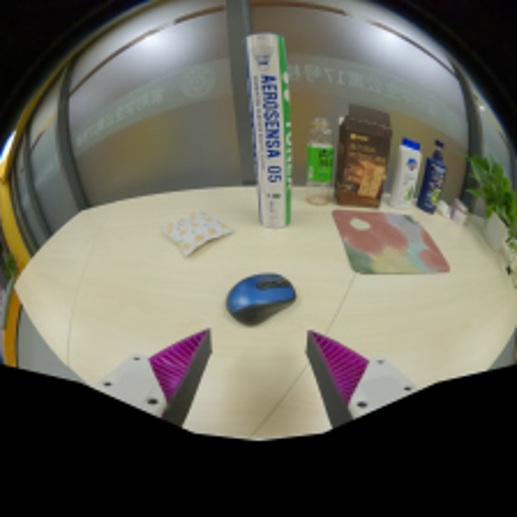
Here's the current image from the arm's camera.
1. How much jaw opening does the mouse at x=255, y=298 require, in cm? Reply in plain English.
The width across the mouse at x=255, y=298 works out to 5.5 centimetres.
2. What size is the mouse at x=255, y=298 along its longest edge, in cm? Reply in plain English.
The longest side of the mouse at x=255, y=298 is approximately 8.4 centimetres.
